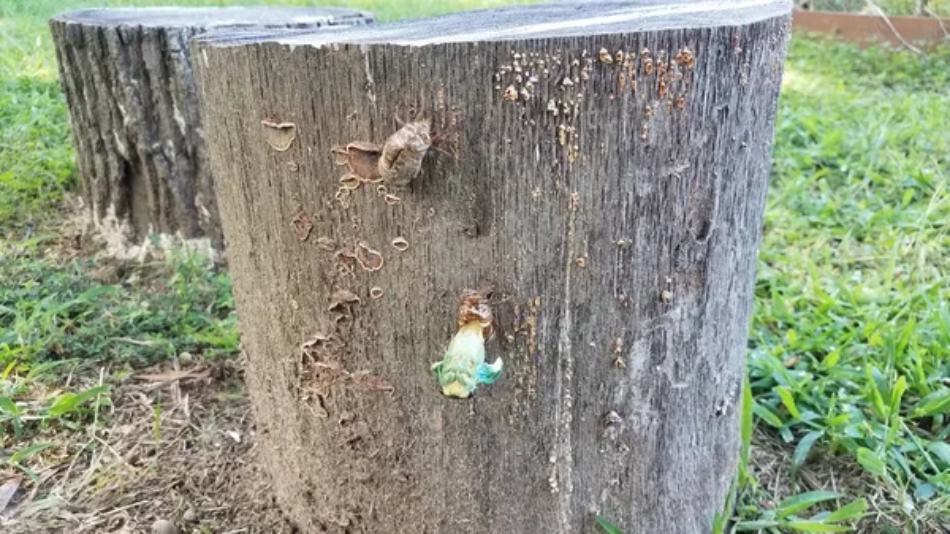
The green cicada has a width of 21 millimeters.
To grasp the brown insect shell at (406, 152), the gripper must open about 16 millimeters.
End to end, the brown insect shell at (406, 152) spans about 28 millimeters.
The green cicada sits 450 millimeters from the camera.
Between the brown insect shell at (406, 152) and the tree stump at (149, 113), the more distant from the lens is the tree stump.
